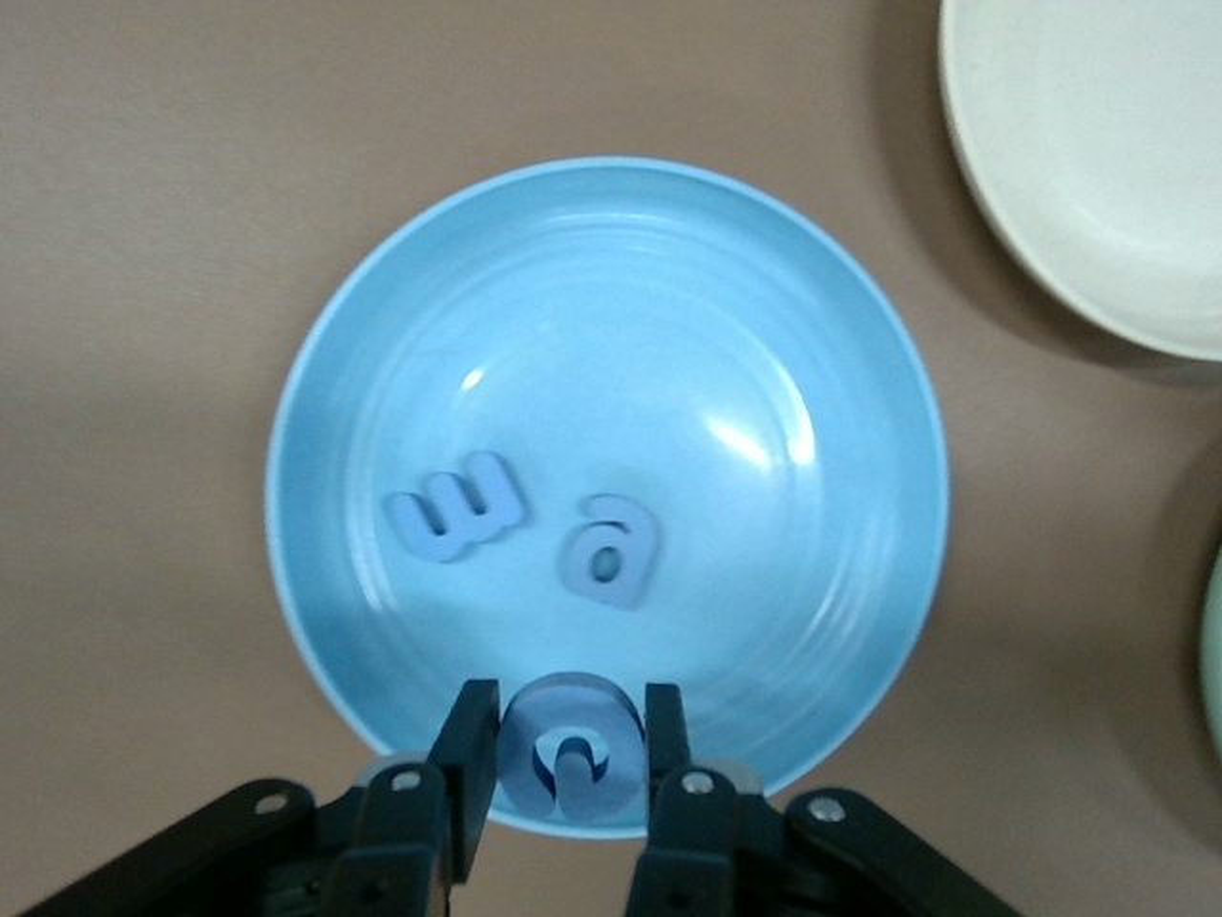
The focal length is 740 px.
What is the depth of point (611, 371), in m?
0.229
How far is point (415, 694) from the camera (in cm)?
21.9
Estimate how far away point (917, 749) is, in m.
0.252
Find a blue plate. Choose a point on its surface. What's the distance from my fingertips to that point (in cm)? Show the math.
Where the fingertips would meet: pixel (570, 746), depth ≈ 16.4 cm
Blue plate: pixel (608, 428), depth ≈ 23.0 cm
Forward = object depth − fingertip depth = 23.0 − 16.4 = 6.6 cm
Right of the fingertips ≈ 0.8 cm
Down from the fingertips ≈ -7.4 cm
Straight-line distance = √(forward² + right² + down²) = √(6.6² + 0.8² + (-7.4)²) = 9.9 cm
